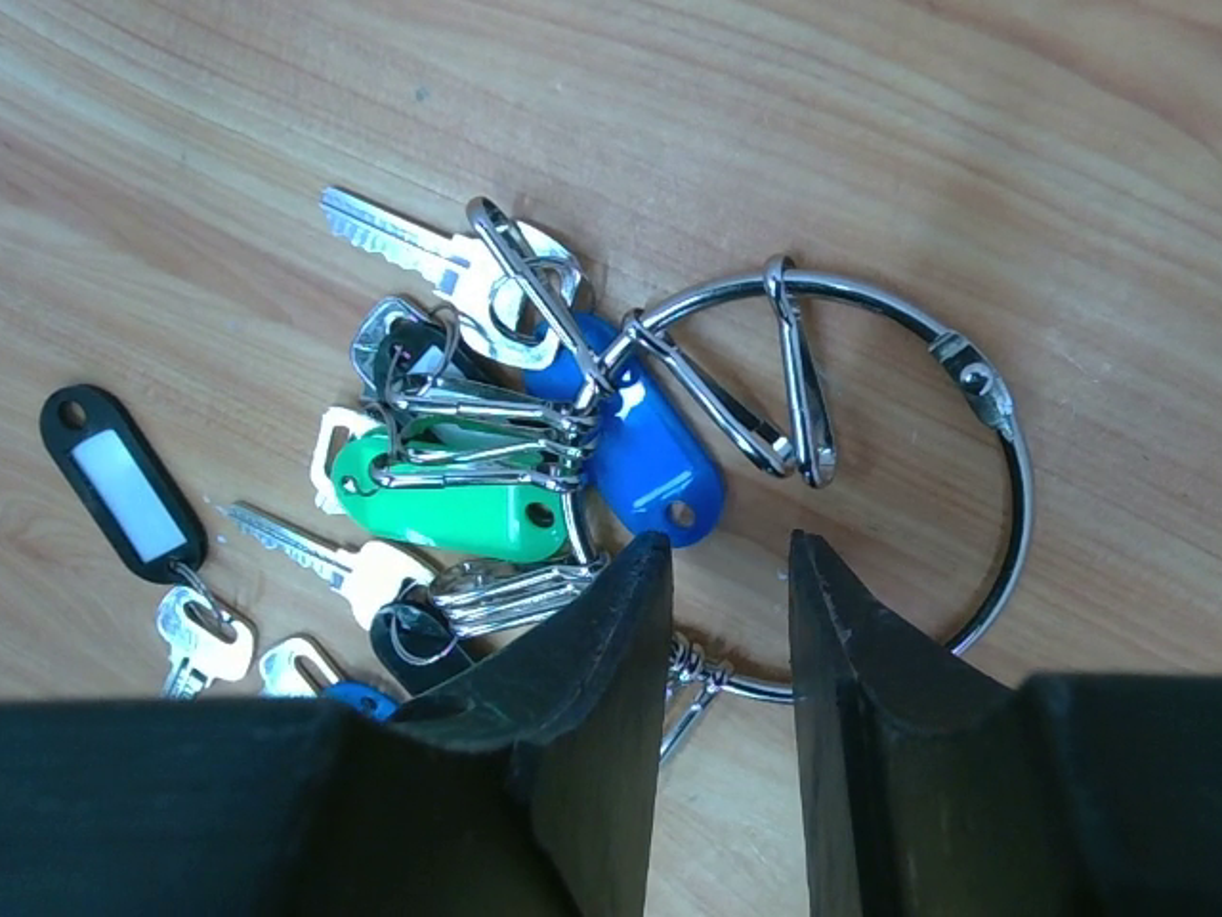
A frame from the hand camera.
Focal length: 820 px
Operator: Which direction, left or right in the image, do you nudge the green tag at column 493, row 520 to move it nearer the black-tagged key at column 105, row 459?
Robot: left
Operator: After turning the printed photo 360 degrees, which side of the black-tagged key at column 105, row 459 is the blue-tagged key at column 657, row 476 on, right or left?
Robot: right
